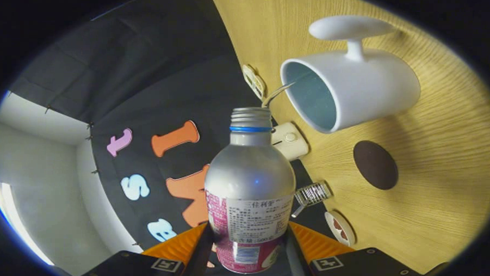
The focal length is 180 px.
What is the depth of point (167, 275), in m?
0.061
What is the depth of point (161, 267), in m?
0.067
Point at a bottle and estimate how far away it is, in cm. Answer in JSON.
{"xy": [250, 178], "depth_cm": 9.7}
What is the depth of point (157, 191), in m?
0.836
